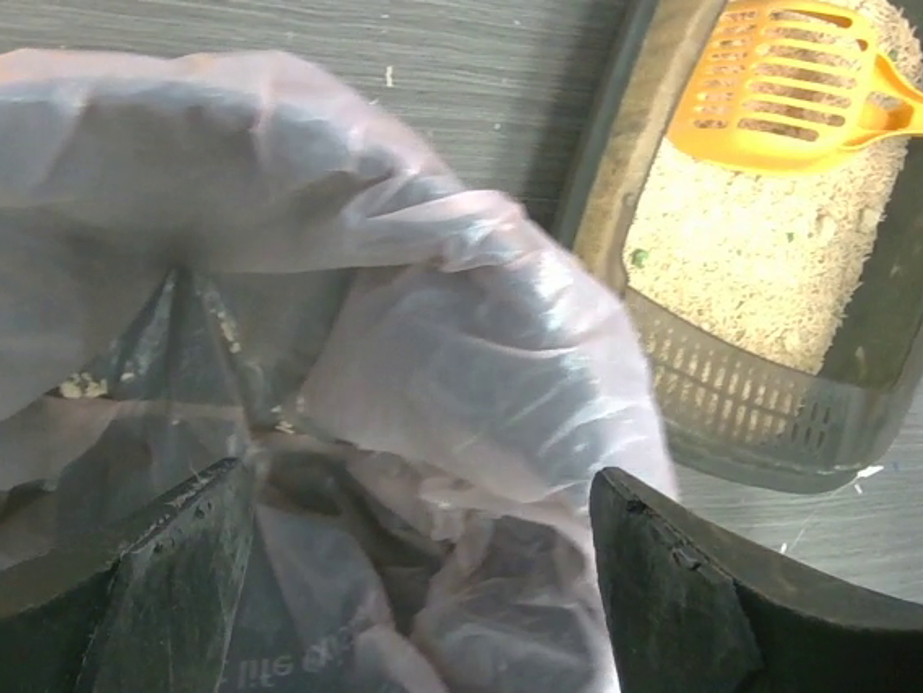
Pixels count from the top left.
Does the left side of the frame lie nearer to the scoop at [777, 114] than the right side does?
no
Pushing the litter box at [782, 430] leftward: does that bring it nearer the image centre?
yes
